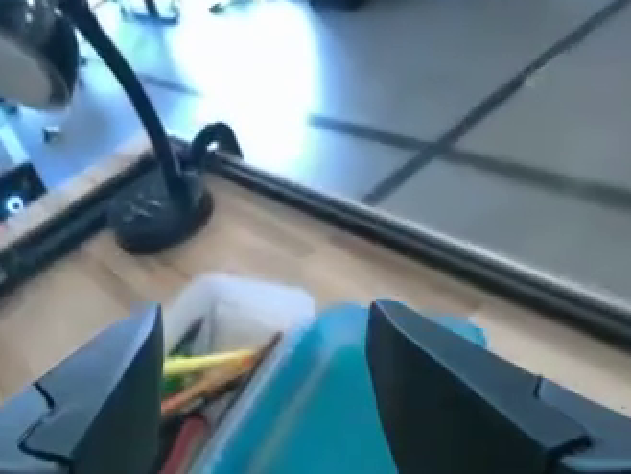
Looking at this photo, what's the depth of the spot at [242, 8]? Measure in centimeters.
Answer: The spot at [242, 8] is at a depth of 398.6 centimeters.
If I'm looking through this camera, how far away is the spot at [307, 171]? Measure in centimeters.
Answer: Along the camera's viewing axis, the spot at [307, 171] is 231.5 centimeters out.
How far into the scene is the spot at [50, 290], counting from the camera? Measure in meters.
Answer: Along the camera's viewing axis, the spot at [50, 290] is 0.665 meters out.
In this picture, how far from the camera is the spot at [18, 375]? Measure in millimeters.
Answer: The estimated depth of the spot at [18, 375] from the camera is 569 millimeters.
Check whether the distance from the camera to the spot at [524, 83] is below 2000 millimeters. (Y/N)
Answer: N
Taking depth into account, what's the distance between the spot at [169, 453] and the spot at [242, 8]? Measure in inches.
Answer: The distance separating the spot at [169, 453] and the spot at [242, 8] is roughly 154.2 inches.
